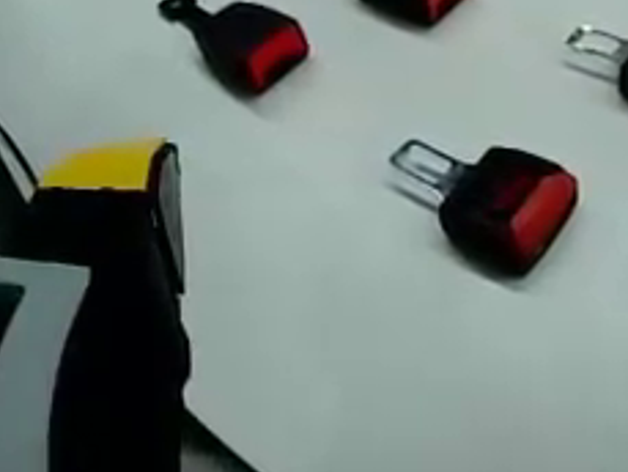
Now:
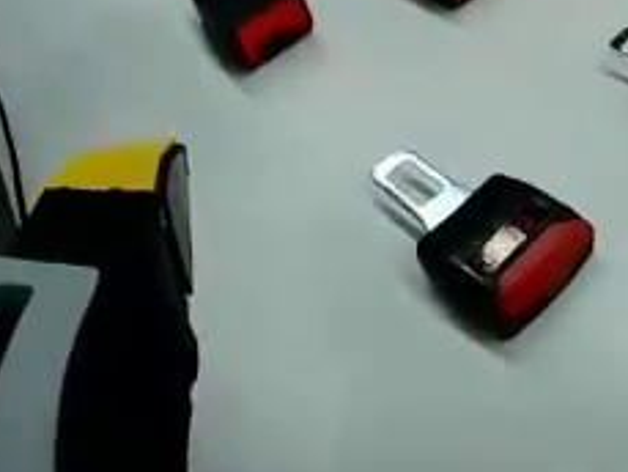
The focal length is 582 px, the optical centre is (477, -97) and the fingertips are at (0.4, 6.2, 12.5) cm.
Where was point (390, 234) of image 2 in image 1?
[409, 211]
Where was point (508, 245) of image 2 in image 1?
[514, 198]
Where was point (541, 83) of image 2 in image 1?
[512, 79]
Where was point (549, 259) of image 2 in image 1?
[547, 205]
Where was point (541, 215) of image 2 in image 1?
[536, 172]
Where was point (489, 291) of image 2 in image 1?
[504, 235]
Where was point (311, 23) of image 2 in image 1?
[307, 48]
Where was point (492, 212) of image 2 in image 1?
[495, 176]
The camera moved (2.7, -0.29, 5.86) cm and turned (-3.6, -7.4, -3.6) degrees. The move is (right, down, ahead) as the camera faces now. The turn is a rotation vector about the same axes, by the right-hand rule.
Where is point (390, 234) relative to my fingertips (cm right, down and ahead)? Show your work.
Same point in image 1: (409, 211)
Lens distortion: noticeable, but triangulation still works here
Corrected for the turn = (409, 211) rotated by (3.6, 7.4, 3.6) degrees = (468, 161)
Shift in x = 468 - 390 = 78 px
Pixels from centre = 468 - 477 = -9 px
Depth = (focal length * move right - pixels from centre * move ahead) / shift = (582 * 2.7 - (-9) * 5.86) / 78 = (1571.4 - (-52.74)) / 78 = 1624.14 / 78 = 20.8 cm
Right of the camera ≈ -3.5 cm
Down from the camera ≈ 13.5 cm
Offset = (right, down, depth) - fingertips = (-3.5, 13.5, 20.8) - (0.4, 6.2, 12.5) = (-3.9, 7.3, 8.3) cm
Between the fingers? no
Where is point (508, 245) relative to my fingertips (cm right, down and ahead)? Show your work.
Same point in image 1: (514, 198)
Lens distortion: too large to triangulate
Depth by eye ≈ 17.2 cm
Right of the camera ≈ 1.1 cm
Down from the camera ≈ 11.6 cm
Offset = (right, down, depth) - fingertips = (1.1, 11.6, 17.2) - (0.4, 6.2, 12.5) = (0.7, 5.4, 4.7) cm
Between the fingers? no
